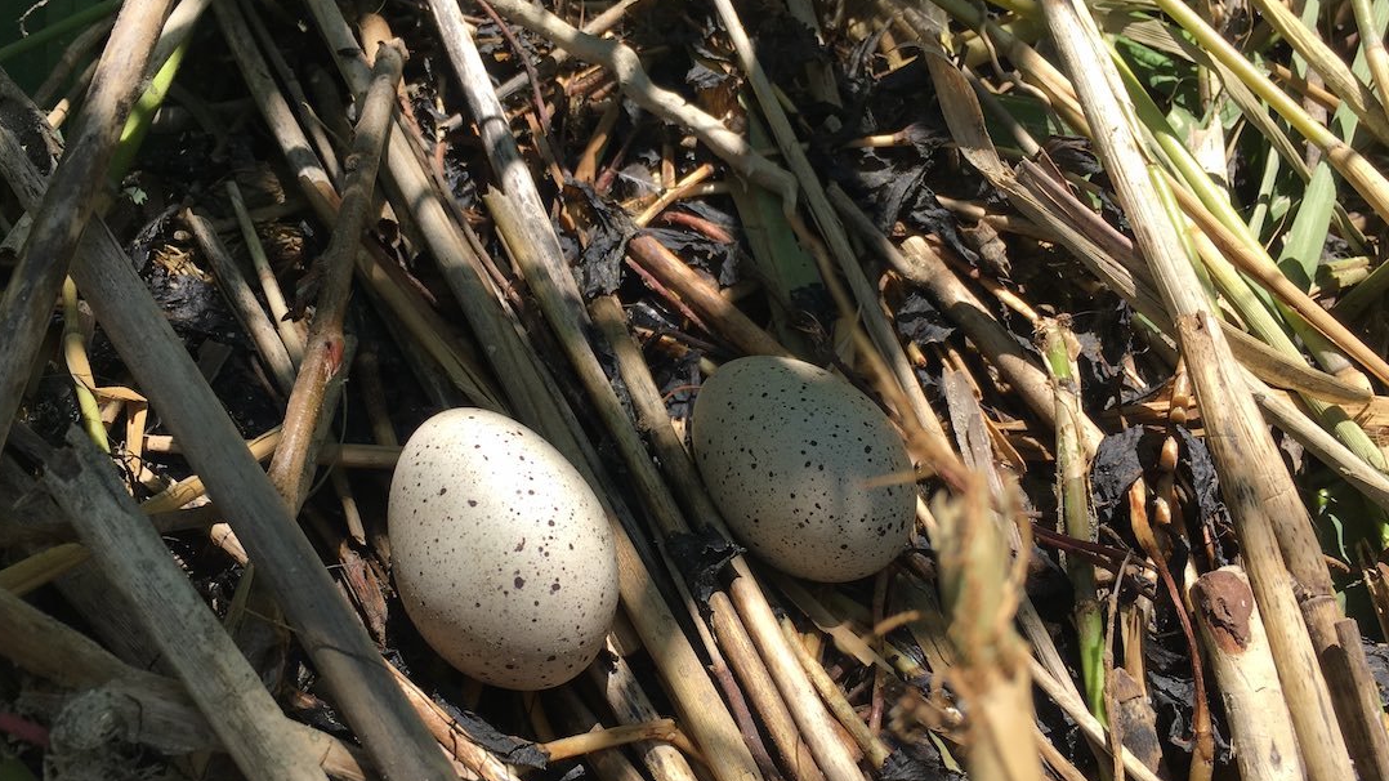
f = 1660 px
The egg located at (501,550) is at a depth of 269 mm.
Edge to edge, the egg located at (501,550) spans 36 mm.
